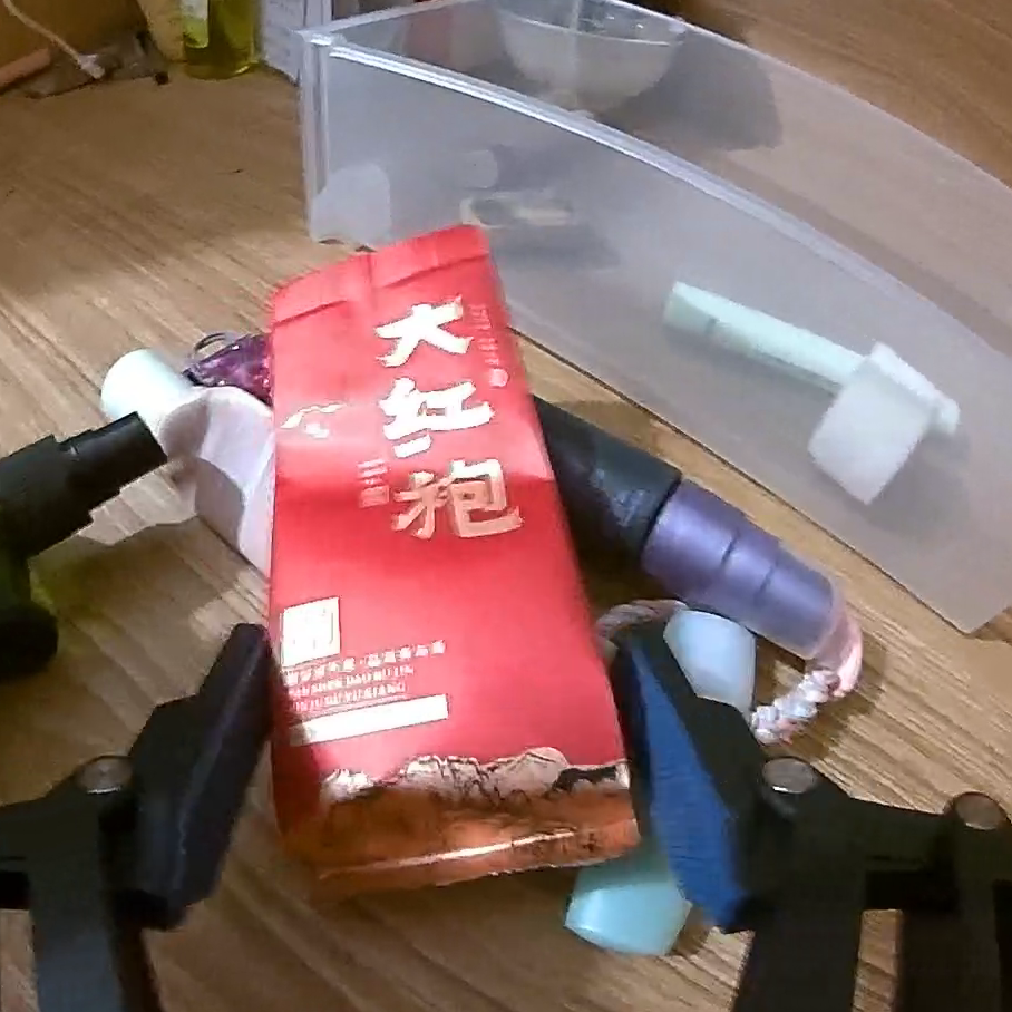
In the real world, how wide is the red foil pouch?
A. 53 millimeters
B. 26 millimeters
C. 13 millimeters
Answer: A.
